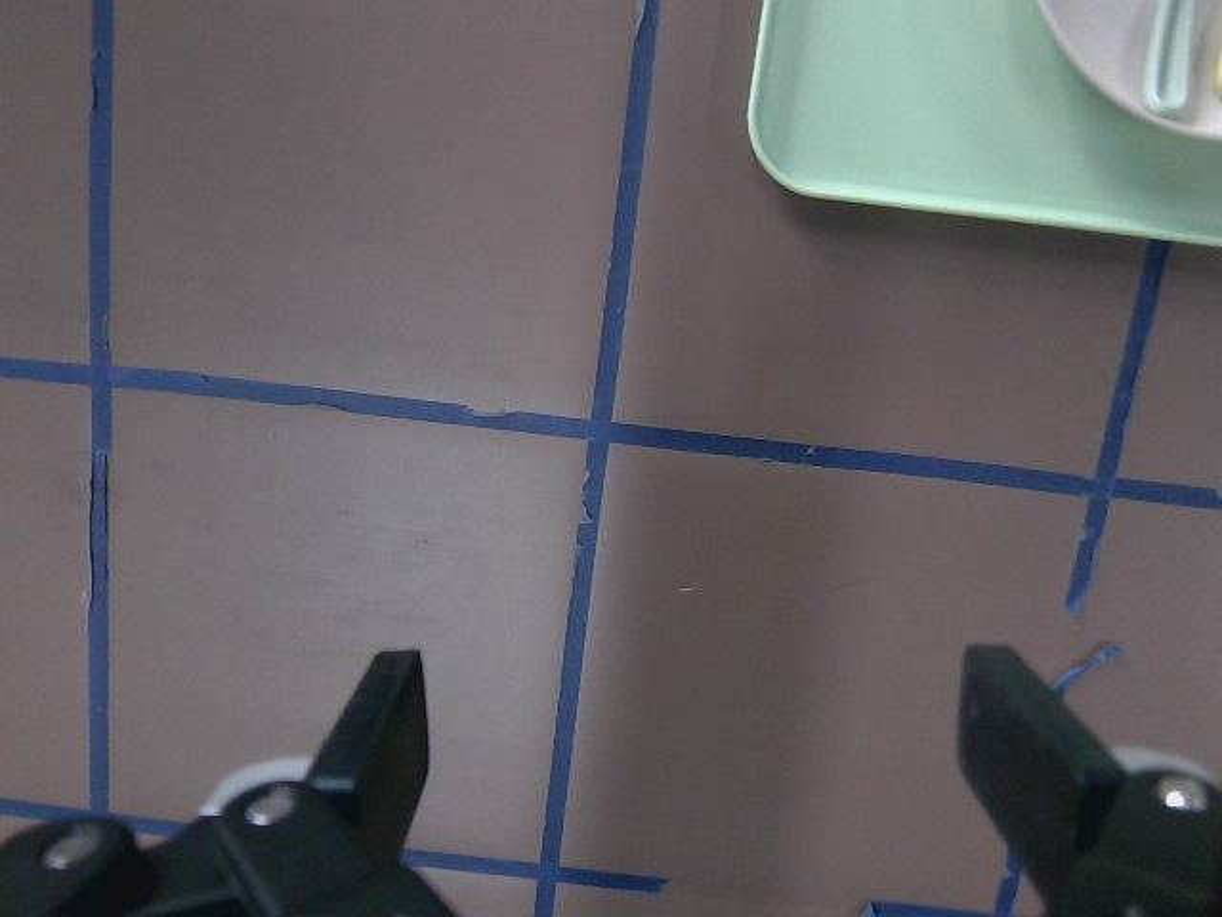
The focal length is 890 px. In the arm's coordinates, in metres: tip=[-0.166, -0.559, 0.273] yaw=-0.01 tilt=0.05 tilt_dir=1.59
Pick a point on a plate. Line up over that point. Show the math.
Plate: pixel (1100, 37)
Spot straight below the gripper: (665, 451)
Error right in the picture ≈ 0.187 m
Error up in the picture ≈ 0.179 m
Picture right, in the arm's axes = (cos(yaw), sin(yaw)) = (cos(-0.01), sin(-0.01)) = (1.000, -0.010)
Picture up, in the arm's axes = (-sin(yaw), cos(yaw)) = (0.010, 1.000)
Move = error right × picture right + error up × picture up = 0.187 × (1.000, -0.010) + 0.179 × (0.010, 1.000) = (0.189, 0.177) m
Target = tip + move = (-0.166, -0.559) + (0.189, 0.177) = (0.023, -0.382) m
Length of the move = √(0.189² + 0.177²) = 0.259 m
Lined up before the move (within 0.02 m)? 0.259 ≥ 0.02, so no
